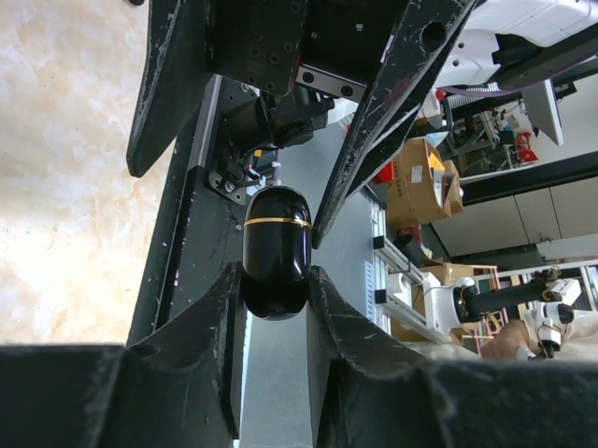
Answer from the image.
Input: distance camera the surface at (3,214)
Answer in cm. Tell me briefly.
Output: The distance between the lens and the surface at (3,214) is 29.0cm.
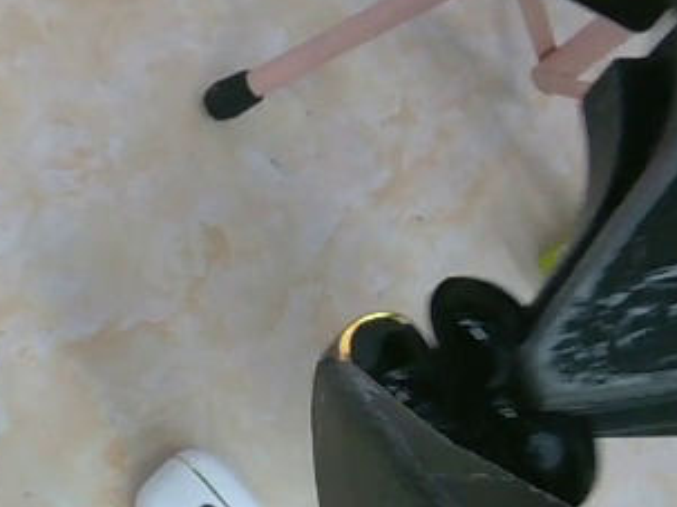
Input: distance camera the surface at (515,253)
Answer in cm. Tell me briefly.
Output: The distance between the lens and the surface at (515,253) is 54.1cm.
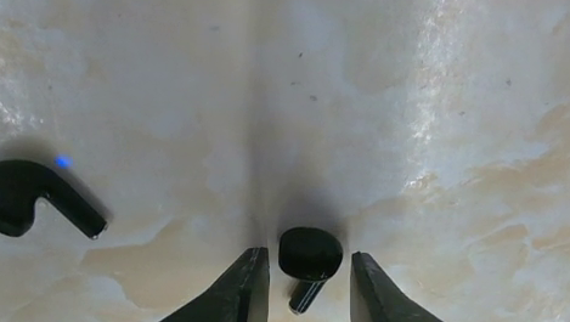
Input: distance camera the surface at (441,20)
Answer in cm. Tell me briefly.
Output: The distance between the lens and the surface at (441,20) is 12.7cm.
